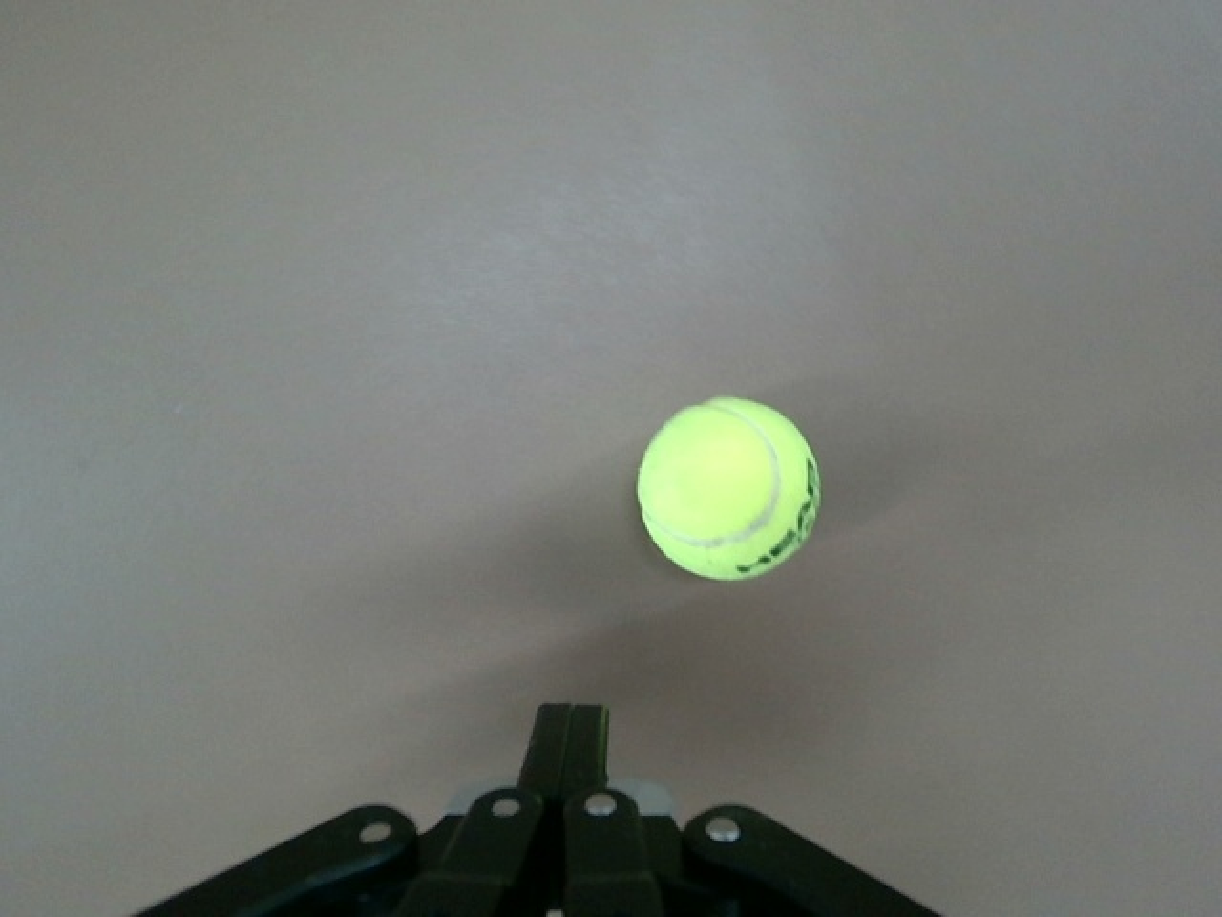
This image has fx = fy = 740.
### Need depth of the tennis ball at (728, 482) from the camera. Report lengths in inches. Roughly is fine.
10 inches

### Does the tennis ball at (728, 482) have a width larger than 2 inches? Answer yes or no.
Yes

